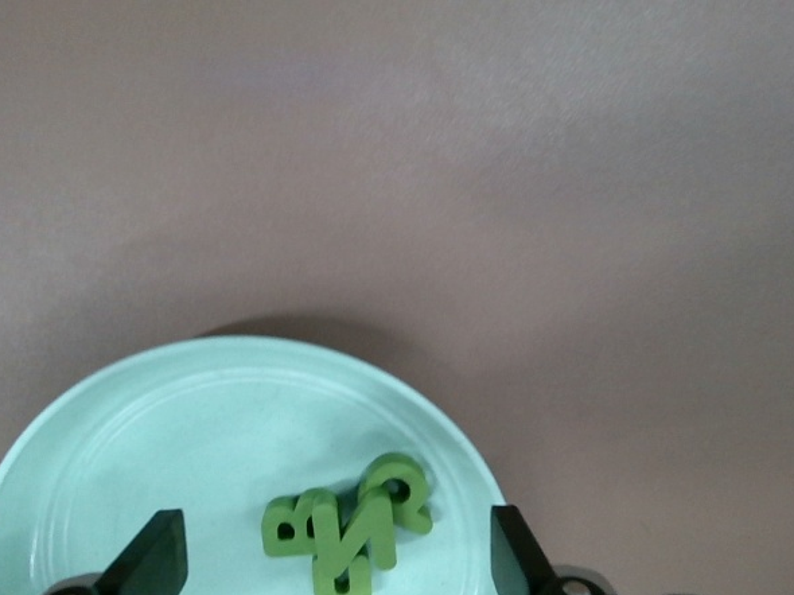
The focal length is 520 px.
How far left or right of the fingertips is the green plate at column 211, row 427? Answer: Left: 5.2 cm.
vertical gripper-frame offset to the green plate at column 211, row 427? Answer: Up: 1.5 cm.
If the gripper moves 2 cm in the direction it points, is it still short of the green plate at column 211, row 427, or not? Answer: Yes.
